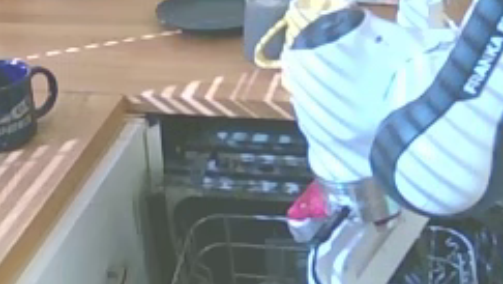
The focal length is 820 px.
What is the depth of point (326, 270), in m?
0.704
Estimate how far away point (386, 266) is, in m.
0.754
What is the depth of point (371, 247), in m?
0.738
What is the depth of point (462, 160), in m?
0.569
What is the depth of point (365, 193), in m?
0.709
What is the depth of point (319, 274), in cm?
69.9
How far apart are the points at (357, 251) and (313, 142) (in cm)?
10.2
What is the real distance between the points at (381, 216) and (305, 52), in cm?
16.6
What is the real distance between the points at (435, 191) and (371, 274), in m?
0.182
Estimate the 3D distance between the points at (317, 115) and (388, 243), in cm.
15.8
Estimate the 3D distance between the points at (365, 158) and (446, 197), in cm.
12.2
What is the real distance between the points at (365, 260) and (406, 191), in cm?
16.0
